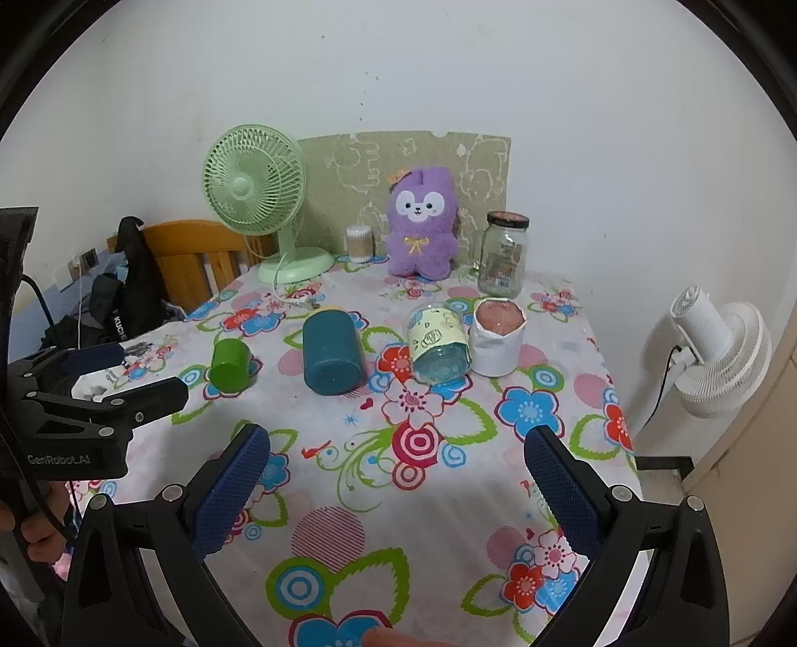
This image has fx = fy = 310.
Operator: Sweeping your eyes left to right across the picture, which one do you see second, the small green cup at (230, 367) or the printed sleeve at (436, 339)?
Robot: the printed sleeve
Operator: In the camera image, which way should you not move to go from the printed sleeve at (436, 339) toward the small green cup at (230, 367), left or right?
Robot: right
